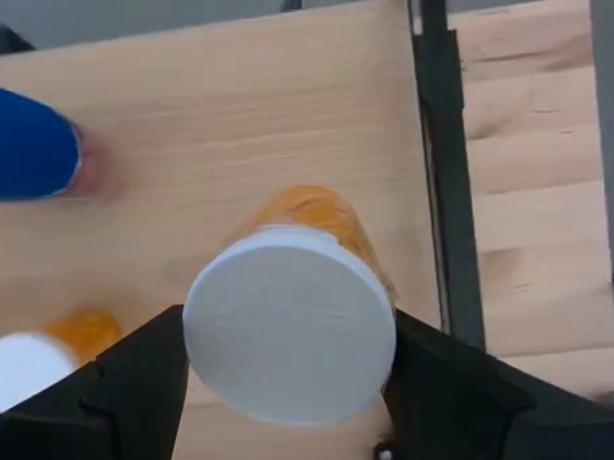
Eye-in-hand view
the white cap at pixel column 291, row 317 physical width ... 0.04 m
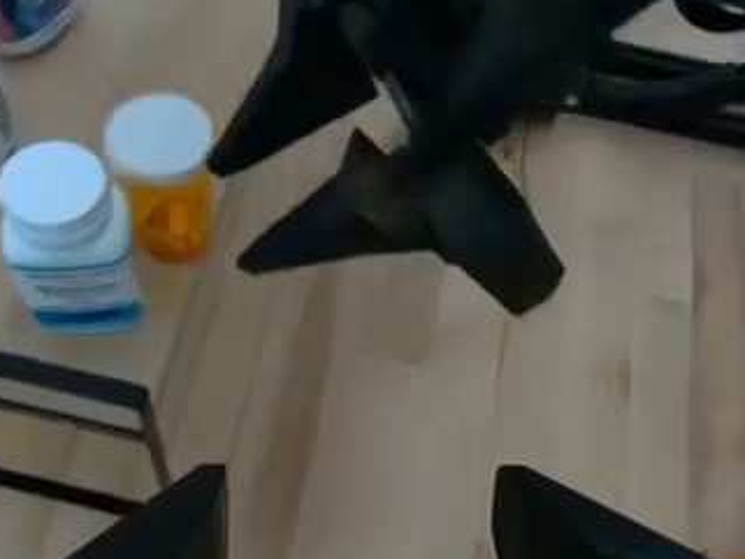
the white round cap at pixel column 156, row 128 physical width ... 0.04 m
